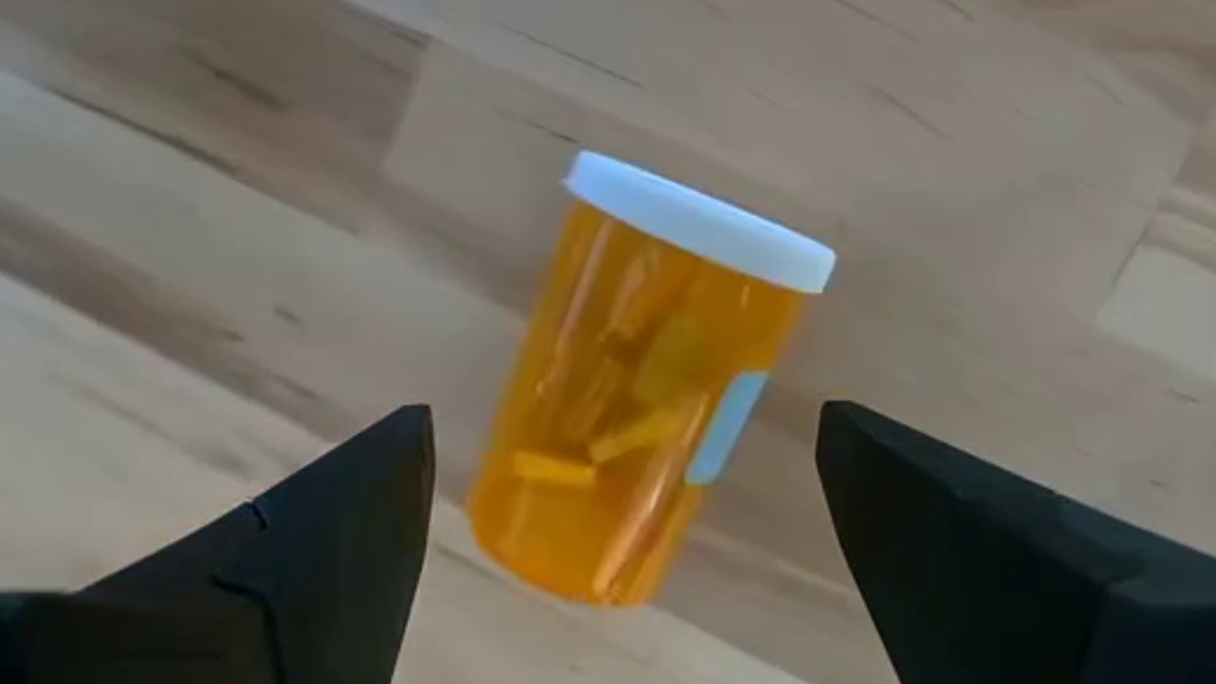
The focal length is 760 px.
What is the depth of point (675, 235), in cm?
11.6
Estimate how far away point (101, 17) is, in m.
0.162
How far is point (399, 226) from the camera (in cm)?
15.6
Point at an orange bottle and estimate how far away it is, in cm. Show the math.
Pixel: (652, 406)
Opposite edges: (549, 591), (709, 198)
Apparent size = √((709 - 549)² + (591 - 198)²) = 424 px
Actual size ≈ 7.0 cm
Depth = focal length · actual size / apparent size = 760 · 7.0 / 424 = 12.5 cm
